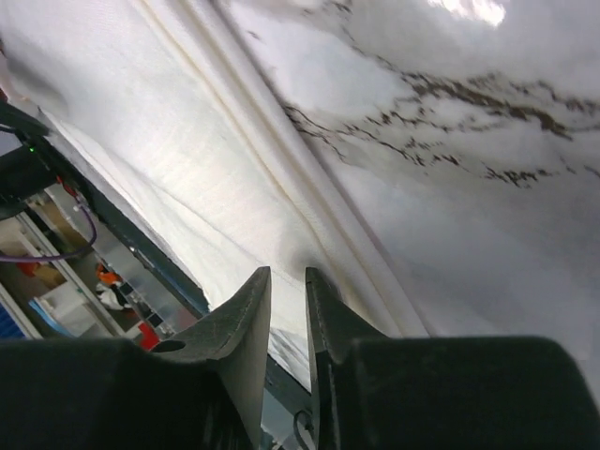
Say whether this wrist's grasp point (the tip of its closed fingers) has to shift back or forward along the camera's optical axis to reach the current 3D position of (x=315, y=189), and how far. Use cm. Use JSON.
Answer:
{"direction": "back", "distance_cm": 2.3}

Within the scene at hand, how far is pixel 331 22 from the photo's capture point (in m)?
0.085

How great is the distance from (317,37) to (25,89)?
356mm

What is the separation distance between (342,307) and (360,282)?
0.138 ft

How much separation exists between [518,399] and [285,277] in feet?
0.528

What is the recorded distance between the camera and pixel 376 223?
0.118 meters

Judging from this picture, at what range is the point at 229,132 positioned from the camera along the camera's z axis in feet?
0.460

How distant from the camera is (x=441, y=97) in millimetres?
78

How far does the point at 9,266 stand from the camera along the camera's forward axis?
7.544 feet

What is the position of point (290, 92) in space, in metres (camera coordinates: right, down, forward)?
(-0.004, -0.040, 0.108)

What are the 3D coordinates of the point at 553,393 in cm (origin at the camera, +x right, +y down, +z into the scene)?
(2.1, 1.4, 3.1)

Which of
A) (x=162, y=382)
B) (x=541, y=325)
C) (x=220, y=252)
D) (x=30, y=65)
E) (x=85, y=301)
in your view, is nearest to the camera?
(x=162, y=382)

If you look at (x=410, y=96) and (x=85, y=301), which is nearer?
(x=410, y=96)

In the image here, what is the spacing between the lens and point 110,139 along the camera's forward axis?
246mm

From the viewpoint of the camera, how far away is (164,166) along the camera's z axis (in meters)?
0.208

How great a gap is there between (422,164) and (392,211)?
21 mm

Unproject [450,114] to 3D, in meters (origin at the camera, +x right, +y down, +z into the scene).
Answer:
(0.032, -0.024, 0.079)

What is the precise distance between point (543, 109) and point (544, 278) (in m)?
0.043

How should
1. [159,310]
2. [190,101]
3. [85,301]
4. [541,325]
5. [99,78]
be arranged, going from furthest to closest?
[85,301] > [159,310] > [99,78] > [190,101] > [541,325]

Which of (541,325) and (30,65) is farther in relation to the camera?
(30,65)

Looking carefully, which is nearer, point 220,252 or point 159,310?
point 220,252

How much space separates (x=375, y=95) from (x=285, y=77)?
30 millimetres

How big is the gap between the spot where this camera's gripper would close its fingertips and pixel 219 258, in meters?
0.117

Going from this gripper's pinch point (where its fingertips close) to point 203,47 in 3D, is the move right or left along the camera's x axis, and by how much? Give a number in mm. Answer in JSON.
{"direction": "left", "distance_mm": 25}

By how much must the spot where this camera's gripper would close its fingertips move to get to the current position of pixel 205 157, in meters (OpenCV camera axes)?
(-0.038, -0.052, 0.019)

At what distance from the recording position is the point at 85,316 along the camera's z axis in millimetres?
2110

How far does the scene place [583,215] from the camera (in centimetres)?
7.2
